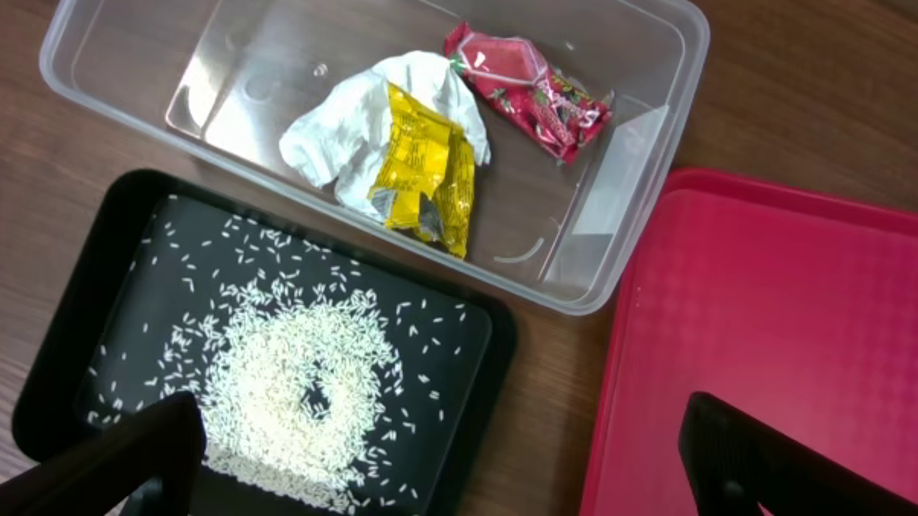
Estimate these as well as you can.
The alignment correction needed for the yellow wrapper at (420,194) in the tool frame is 1.6 cm left and 3.9 cm down.
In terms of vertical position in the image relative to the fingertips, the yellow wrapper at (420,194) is further up.
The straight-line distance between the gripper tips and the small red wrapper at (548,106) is 27.8 cm.
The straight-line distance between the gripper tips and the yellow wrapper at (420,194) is 22.7 cm.
